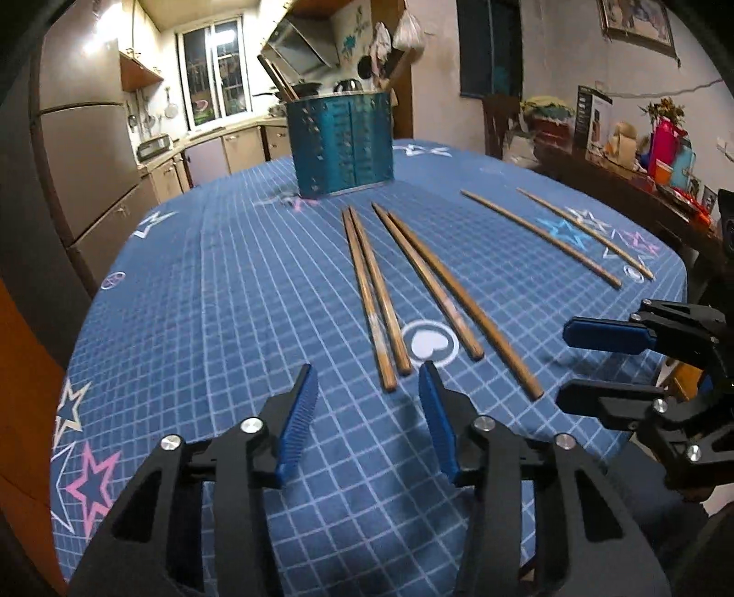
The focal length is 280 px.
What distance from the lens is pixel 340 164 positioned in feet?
1.11

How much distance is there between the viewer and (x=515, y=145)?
142.0 centimetres

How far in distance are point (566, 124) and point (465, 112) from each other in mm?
818

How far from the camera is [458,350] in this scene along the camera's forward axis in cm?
15.7

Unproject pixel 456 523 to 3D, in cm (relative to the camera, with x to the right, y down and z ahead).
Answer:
(3.6, 9.0, 8.6)

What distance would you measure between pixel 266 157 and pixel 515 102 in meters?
2.28

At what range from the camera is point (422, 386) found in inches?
4.46

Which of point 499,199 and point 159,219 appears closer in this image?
point 499,199

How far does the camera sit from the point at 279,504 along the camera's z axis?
0.318 ft

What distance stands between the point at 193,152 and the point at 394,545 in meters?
3.06

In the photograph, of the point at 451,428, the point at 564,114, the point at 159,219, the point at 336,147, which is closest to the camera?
the point at 451,428

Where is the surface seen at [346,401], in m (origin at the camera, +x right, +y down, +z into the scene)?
(-0.011, 0.049, 0.138)

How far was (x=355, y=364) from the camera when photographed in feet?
0.51

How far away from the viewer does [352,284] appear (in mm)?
210

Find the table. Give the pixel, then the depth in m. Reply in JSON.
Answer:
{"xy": [220, 285], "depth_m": 0.223}

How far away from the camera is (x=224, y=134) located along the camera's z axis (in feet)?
6.92

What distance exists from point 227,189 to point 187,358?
42.1 centimetres

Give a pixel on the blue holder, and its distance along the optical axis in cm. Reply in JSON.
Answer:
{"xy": [342, 143], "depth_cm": 31.9}
